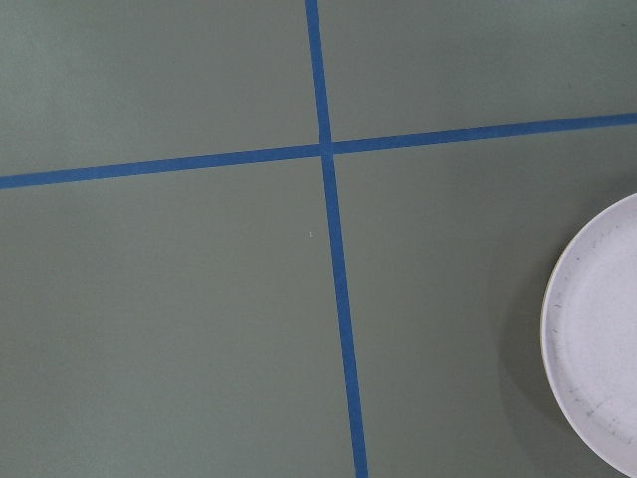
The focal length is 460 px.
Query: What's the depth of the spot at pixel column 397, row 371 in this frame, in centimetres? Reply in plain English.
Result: Depth: 37.0 centimetres.
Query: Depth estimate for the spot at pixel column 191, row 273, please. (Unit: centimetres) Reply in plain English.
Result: It's about 37.2 centimetres away.
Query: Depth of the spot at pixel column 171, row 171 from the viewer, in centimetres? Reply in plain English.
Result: Somewhere near 37.6 centimetres.
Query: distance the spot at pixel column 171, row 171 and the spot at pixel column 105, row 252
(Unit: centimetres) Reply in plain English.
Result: Around 8.4 centimetres.
